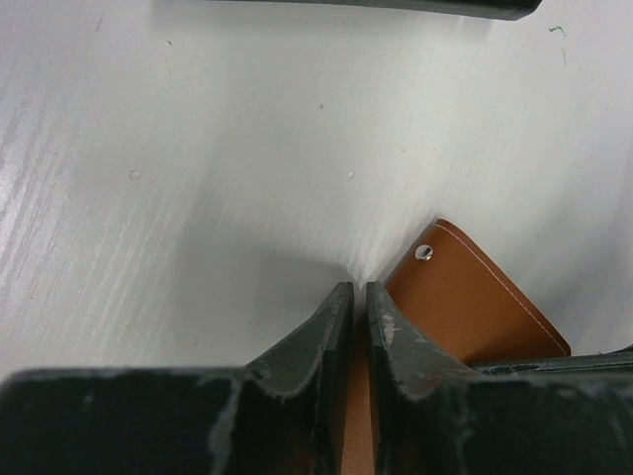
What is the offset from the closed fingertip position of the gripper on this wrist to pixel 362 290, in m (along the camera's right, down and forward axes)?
(0.003, 0.000, 0.006)

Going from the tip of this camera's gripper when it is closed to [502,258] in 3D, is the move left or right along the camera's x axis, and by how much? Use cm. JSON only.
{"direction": "right", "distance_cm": 6.8}

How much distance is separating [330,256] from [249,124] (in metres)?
0.051

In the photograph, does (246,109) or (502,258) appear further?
(502,258)

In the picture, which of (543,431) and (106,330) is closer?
(543,431)

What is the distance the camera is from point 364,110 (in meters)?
0.147

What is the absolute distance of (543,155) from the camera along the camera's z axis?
182 millimetres

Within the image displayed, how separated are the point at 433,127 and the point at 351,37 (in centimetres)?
4.4

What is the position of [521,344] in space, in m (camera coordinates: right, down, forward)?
(0.077, 0.041, 0.153)

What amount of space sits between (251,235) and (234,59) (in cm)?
5.2

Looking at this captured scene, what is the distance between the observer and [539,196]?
184 mm

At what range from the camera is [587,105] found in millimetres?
189

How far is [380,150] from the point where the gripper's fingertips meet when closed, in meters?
0.051

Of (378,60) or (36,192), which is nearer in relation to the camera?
(36,192)

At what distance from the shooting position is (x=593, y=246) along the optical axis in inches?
8.01

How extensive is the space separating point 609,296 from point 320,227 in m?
0.173

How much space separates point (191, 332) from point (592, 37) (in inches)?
8.39

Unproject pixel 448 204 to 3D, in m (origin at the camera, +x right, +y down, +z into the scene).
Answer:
(0.052, -0.013, 0.165)

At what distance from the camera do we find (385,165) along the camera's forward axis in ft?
0.500

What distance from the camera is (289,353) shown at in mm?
86

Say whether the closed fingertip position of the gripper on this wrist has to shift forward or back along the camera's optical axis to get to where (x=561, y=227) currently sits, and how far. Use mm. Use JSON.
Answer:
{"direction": "forward", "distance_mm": 43}

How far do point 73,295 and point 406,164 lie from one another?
112 millimetres

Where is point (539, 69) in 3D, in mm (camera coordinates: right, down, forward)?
(97, -73, 175)

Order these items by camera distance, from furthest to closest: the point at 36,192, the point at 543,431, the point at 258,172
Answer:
the point at 258,172 > the point at 36,192 > the point at 543,431

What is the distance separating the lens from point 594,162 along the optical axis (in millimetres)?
197

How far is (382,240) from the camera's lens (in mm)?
156

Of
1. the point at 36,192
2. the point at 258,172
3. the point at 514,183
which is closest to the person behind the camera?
the point at 36,192
